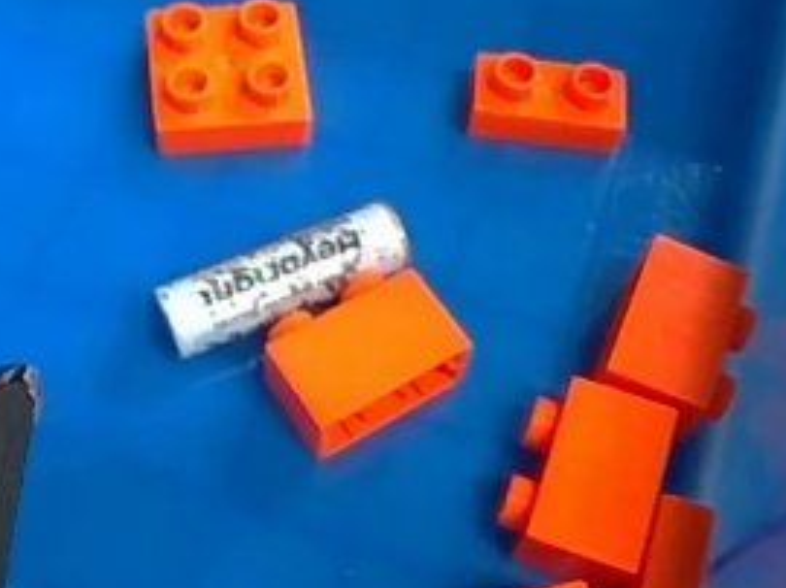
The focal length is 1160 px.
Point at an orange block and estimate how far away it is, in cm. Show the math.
Location: (347, 368)
Opposite edges: (280, 401), (447, 311)
Apparent size = sqrt((447 - 280)^2 + (401 - 311)^2) = 190 px
True size ≈ 3.1 cm
Distance = focal length * true size / apparent size = 1160 * 3.1 / 190 = 18.9 cm
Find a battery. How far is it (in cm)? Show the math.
Location: (219, 304)
Opposite edges: (167, 325), (404, 229)
Apparent size = sqrt((404 - 167)^2 + (325 - 229)^2) = 256 px
True size ≈ 4.3 cm
Distance = focal length * true size / apparent size = 1160 * 4.3 / 256 = 19.5 cm
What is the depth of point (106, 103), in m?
0.223
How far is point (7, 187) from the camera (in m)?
0.214
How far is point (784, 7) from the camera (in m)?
0.244
